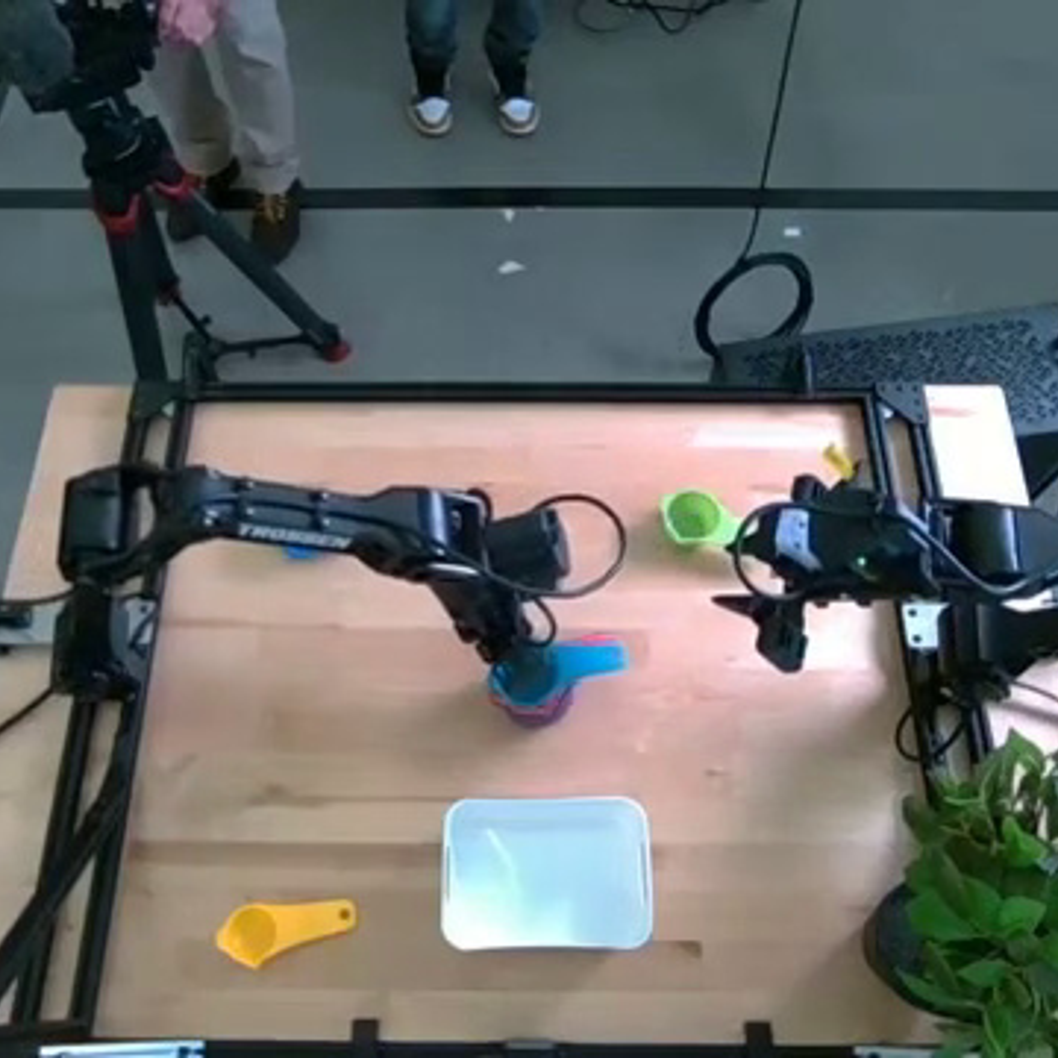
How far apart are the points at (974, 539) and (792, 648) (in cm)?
17.3
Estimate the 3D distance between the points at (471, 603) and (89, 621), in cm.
34.3
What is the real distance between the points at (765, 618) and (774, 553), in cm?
6.7
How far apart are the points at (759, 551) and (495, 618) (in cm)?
25.4
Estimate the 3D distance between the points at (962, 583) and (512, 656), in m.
0.389
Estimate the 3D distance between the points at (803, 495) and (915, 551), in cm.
14.2
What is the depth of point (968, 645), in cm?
90.4
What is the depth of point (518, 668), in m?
0.870
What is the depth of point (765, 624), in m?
0.814
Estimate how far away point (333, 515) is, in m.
0.739
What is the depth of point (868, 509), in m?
0.720
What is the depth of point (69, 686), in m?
0.929
